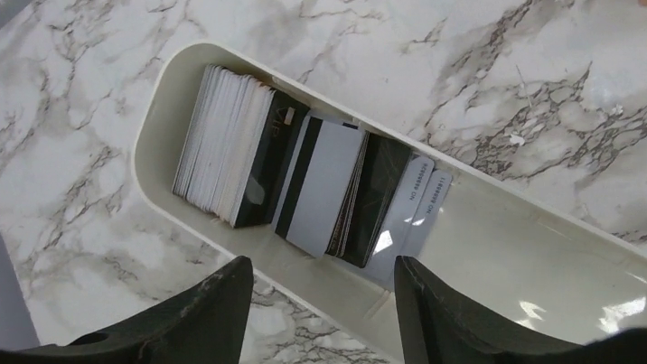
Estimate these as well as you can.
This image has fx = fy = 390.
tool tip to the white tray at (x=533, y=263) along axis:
4.9 centimeters
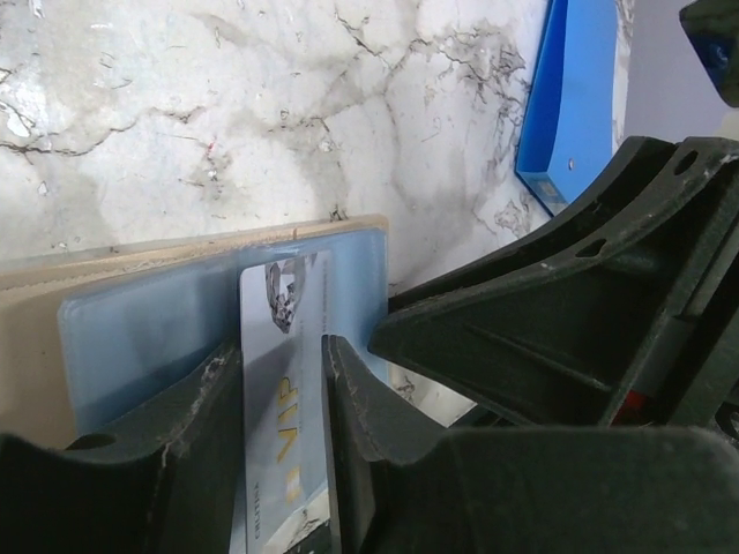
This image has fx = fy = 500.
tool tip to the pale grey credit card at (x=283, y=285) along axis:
1.5 centimeters
